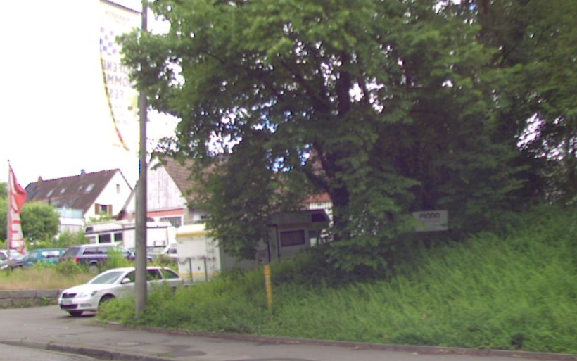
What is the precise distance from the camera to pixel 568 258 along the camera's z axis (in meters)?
14.3

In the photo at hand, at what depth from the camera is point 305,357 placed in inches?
449

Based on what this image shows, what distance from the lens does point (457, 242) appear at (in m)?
17.1

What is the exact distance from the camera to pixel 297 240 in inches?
1116

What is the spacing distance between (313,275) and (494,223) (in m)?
4.95

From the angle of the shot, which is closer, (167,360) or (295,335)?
(167,360)

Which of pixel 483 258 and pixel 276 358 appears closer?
pixel 276 358

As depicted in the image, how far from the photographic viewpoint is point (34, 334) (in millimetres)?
16755

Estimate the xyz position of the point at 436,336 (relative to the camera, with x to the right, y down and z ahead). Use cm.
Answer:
(260, 266, 1212)

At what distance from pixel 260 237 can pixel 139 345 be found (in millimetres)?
4619

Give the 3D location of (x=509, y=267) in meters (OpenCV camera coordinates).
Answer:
(4.58, 1.74, 14.46)

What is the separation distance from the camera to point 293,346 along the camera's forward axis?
1302 centimetres

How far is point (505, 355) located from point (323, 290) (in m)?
6.13

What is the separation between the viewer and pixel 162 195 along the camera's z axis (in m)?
46.2

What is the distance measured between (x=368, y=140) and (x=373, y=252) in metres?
2.45

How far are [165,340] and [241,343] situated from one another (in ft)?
5.82

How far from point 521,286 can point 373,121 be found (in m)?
4.54

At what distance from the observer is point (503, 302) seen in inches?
480

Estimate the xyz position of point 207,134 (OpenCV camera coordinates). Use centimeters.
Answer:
(-192, -103, 1670)

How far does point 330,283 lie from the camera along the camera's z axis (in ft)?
56.0

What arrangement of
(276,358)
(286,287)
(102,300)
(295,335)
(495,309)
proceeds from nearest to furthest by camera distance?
(276,358) < (495,309) < (295,335) < (286,287) < (102,300)

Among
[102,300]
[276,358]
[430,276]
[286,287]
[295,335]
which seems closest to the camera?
[276,358]

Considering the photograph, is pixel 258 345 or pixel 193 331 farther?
pixel 193 331
